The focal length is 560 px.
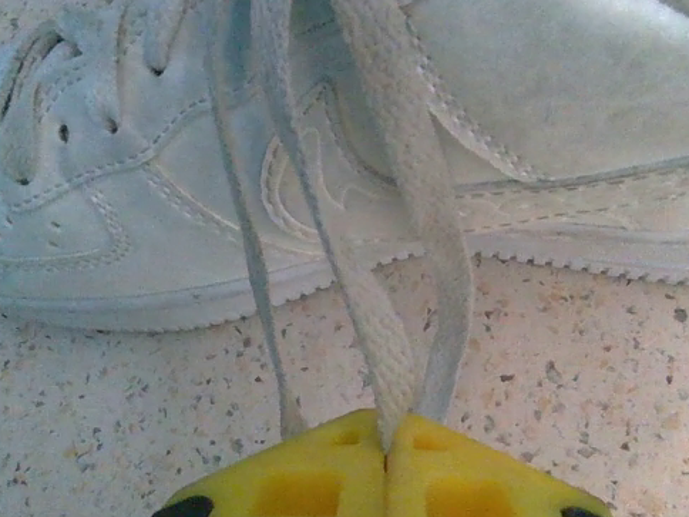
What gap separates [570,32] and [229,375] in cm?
13.3

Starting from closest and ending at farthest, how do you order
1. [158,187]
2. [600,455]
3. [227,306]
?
1. [158,187]
2. [600,455]
3. [227,306]

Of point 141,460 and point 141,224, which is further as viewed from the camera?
point 141,460

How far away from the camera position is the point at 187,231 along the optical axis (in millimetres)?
123

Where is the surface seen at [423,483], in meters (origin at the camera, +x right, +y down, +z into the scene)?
(0.010, 0.028, 0.069)

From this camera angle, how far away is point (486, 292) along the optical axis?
0.507 ft

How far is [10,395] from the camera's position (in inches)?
7.19

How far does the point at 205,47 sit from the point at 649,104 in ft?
0.220

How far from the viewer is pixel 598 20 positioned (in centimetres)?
6.3

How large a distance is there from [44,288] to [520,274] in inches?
5.02

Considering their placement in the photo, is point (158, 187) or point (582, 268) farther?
point (582, 268)

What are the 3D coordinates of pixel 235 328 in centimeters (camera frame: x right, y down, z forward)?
(-3.3, 2.1, 17.0)

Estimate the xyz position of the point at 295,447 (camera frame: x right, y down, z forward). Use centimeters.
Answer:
(-0.7, 2.6, 7.8)

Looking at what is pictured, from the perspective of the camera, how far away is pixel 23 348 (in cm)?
18.7

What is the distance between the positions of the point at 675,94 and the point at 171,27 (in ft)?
0.256

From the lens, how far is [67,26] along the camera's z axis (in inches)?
4.52

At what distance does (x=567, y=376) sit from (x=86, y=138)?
0.413 feet

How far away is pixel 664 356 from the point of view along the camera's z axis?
0.138 meters

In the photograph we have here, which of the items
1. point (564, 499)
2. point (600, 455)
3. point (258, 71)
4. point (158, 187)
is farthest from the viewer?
point (600, 455)

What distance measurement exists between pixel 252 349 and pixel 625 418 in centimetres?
10.4

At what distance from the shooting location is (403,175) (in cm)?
7.5

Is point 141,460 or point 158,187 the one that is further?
point 141,460

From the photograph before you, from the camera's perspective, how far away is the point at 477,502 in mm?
72
